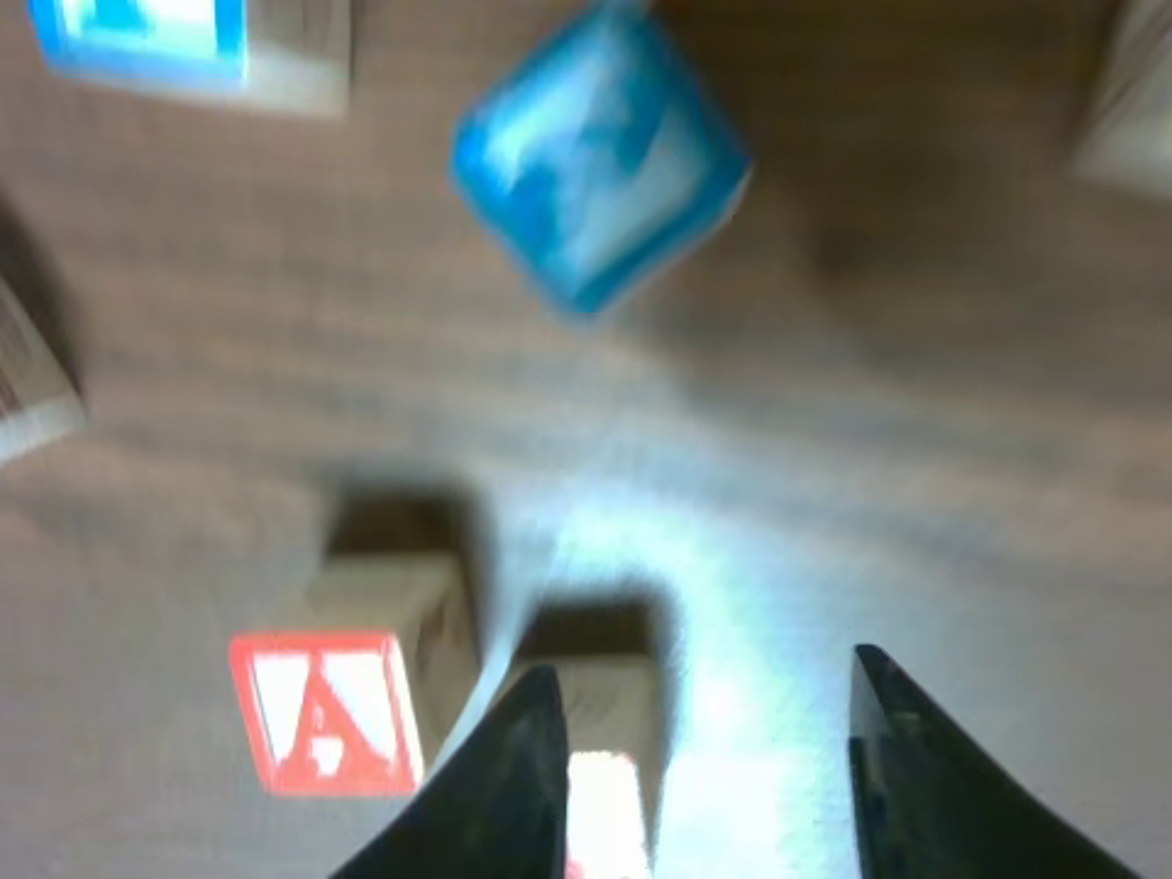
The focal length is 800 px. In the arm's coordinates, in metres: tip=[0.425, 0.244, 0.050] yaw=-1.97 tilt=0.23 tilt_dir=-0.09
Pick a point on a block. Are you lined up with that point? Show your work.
Block: at (355, 675)
Going straight down, the gripper lands at: (708, 559)
Offset right in the image ≈ -0.055 m
Offset up in the image ≈ -0.010 m
Image right, in the arm's axes = (cos(yaw), sin(yaw)) = (cos(-1.97), sin(-1.97)) = (-0.389, -0.921)
Image up, in the arm's axes = (-sin(yaw), cos(yaw)) = (0.921, -0.389)
Move = offset right * image right + offset up * image up = -0.055 * (-0.389, -0.921) + (-0.010) * (0.921, -0.389) = (0.012, 0.055) m
Target = tip + move = (0.425, 0.244) + (0.012, 0.055) = (0.437, 0.299) m
Distance to move = sqrt(0.012^2 + 0.055^2) = 0.056 m
Lined up (within 0.02 m)? 0.056 >= 0.02, so no
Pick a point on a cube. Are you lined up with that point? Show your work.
Cube: at (604, 162)
Going straight down, the gripper lands at: (708, 559)
Offset right in the image ≈ -0.012 m
Offset up in the image ≈ 0.068 m
Image right, in the arm's axes = (cos(yaw), sin(yaw)) = (cos(-1.97), sin(-1.97)) = (-0.389, -0.921)
Image up, in the arm's axes = (-sin(yaw), cos(yaw)) = (0.921, -0.389)
Move = offset right * image right + offset up * image up = -0.012 * (-0.389, -0.921) + 0.068 * (0.921, -0.389) = (0.067, -0.015) m
Target = tip + move = (0.425, 0.244) + (0.067, -0.015) = (0.492, 0.229) m
Distance to move = sqrt(0.067^2 + (-0.015)^2) = 0.069 m
Lined up (within 0.02 m)? 0.069 >= 0.02, so no
